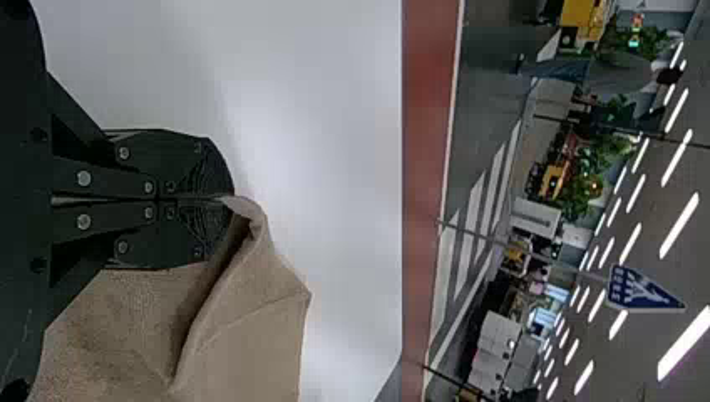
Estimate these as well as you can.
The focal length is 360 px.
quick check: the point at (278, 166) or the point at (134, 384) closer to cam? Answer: the point at (134, 384)
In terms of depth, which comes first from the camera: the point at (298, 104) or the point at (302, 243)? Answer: the point at (298, 104)
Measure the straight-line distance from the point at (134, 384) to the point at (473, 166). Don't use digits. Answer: four hundred thirty-four centimetres
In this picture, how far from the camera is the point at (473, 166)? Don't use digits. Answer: four hundred twenty-eight centimetres
